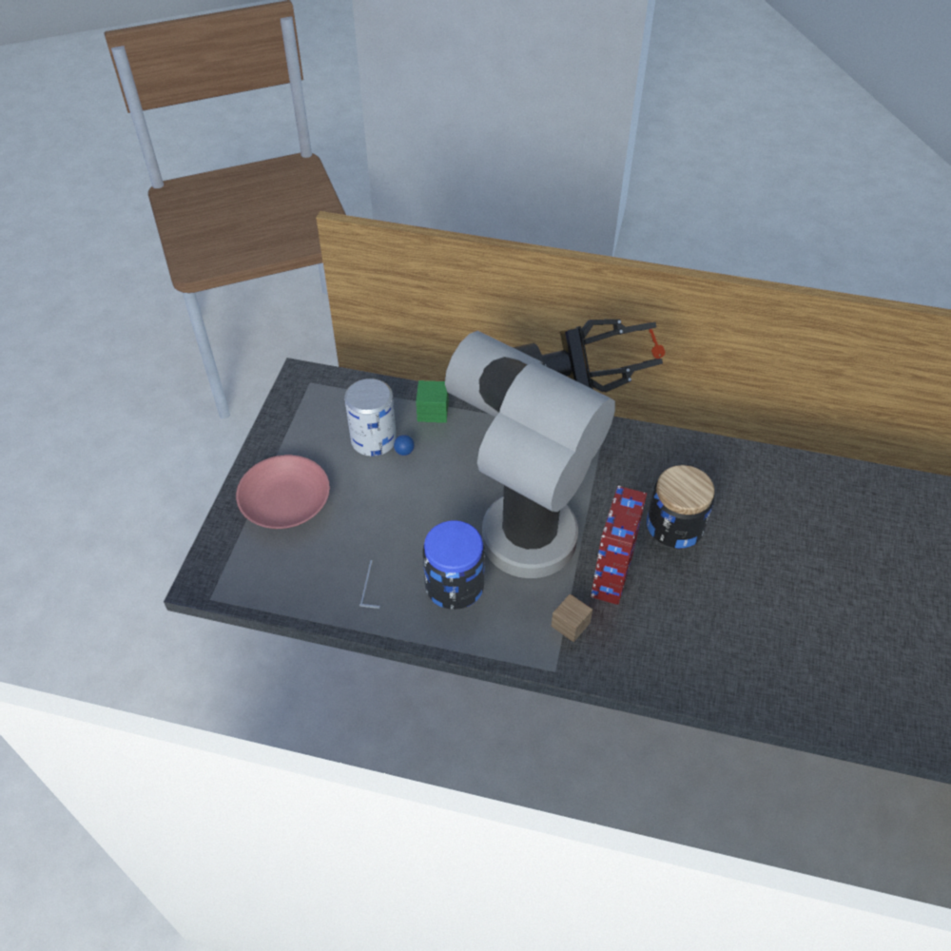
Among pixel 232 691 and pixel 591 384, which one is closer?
pixel 591 384

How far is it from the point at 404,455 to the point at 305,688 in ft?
2.53

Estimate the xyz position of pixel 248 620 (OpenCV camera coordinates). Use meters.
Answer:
(-0.324, 0.207, 1.419)

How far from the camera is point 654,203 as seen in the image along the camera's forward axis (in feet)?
10.44

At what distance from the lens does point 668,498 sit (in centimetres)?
142.8

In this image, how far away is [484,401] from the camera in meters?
1.51

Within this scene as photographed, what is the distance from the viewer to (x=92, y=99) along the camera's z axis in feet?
11.64

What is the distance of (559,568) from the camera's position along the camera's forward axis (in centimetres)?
146.0

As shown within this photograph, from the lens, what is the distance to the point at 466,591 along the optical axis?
1389 mm

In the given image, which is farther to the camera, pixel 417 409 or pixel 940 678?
pixel 417 409

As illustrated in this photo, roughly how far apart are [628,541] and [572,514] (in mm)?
187

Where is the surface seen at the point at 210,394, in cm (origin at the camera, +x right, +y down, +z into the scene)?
(-71.0, -21.8, 266.3)

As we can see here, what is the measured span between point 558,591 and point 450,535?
7.56 inches

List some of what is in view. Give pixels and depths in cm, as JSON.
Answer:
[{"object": "jar", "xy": [454, 565], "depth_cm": 134.4}, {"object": "bowl", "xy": [282, 492], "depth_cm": 155.3}]

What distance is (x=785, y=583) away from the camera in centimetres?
145.7

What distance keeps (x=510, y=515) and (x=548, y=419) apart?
0.18 metres

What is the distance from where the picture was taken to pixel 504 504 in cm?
141.8
